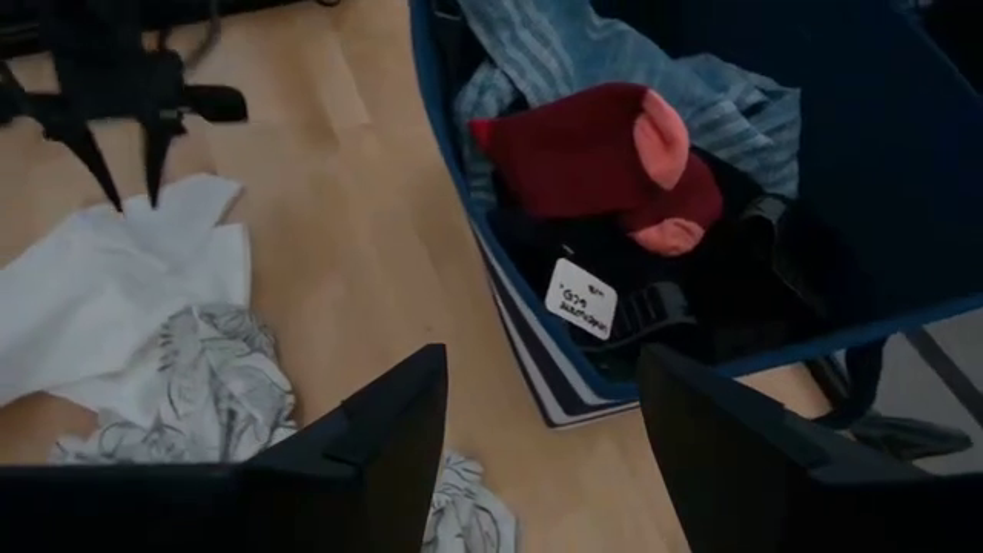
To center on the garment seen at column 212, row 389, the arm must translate left.
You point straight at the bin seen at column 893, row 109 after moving 24.5 cm right and 4.7 cm up.
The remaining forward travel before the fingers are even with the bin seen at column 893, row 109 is 23.9 cm.
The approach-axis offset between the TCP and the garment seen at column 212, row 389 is 23.6 cm.
